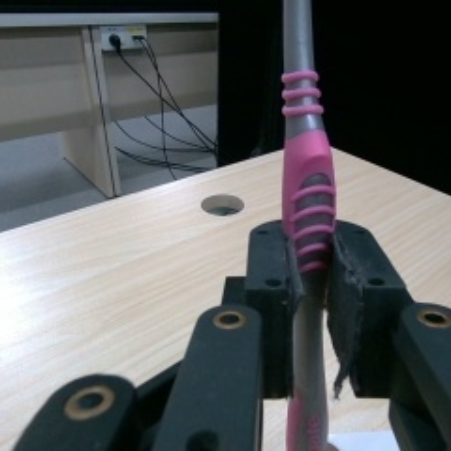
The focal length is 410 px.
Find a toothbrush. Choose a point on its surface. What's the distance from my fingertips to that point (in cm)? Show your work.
Where the fingertips would meet: pixel (309, 252), depth ≈ 11.4 cm
Toothbrush: pixel (309, 173), depth ≈ 8.9 cm
Ahead = object depth - fingertip depth = 8.9 - 11.4 = -2.5 cm
Right of the fingertips ≈ -0.2 cm
Down from the fingertips ≈ -1.9 cm
Total distance = sqrt(ahead^2 + right^2 + down^2) = sqrt((-2.5)^2 + (-0.2)^2 + (-1.9)^2) = 3.1 cm
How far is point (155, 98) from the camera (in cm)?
167.0
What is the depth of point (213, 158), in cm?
201.8
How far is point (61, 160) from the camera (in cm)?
201.7
